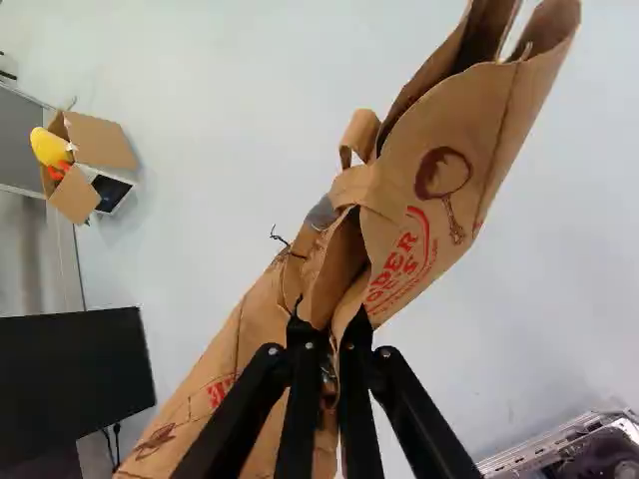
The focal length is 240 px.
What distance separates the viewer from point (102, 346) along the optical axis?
94.0 cm

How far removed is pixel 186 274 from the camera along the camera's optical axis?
1.06 meters

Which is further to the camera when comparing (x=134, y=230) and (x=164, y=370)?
(x=134, y=230)

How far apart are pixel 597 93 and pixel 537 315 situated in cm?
62.1

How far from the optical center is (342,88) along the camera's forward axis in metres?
0.89

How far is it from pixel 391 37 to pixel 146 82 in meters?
1.38

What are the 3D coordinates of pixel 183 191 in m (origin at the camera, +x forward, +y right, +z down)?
(1.133, -0.687, -0.273)

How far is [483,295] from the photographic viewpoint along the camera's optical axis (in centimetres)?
65.6

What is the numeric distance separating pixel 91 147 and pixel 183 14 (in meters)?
0.92

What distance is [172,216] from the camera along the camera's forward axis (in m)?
1.14

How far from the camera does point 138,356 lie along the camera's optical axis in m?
1.05

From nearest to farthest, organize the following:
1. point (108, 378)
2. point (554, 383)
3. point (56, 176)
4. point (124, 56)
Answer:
point (554, 383), point (108, 378), point (56, 176), point (124, 56)

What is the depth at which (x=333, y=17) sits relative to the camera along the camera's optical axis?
0.94 meters

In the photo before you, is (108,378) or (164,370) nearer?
(108,378)

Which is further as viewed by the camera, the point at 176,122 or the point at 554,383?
the point at 176,122

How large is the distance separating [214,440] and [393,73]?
3.414 ft

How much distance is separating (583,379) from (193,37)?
208.1cm

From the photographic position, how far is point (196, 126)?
115.2 centimetres

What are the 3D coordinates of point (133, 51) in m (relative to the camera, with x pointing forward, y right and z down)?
(1.451, -1.216, -1.232)

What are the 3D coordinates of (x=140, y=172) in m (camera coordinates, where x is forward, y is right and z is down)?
(1.267, -1.000, -0.408)

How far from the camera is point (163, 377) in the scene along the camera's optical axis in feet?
3.42

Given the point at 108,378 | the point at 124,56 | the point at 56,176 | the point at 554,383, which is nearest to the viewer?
the point at 554,383

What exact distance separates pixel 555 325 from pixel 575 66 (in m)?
0.72
